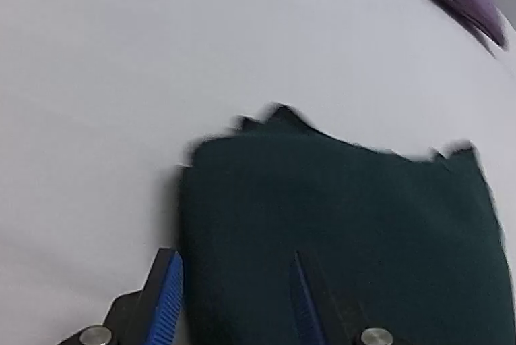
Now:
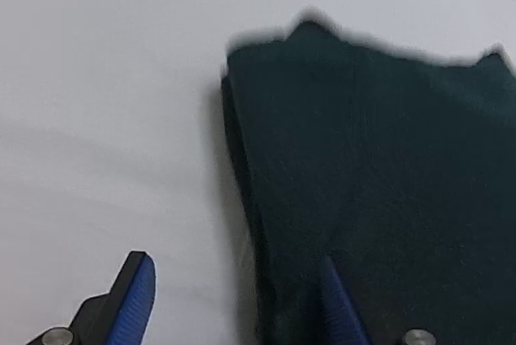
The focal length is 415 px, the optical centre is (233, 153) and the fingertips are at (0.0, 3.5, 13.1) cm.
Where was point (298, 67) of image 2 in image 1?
[264, 162]
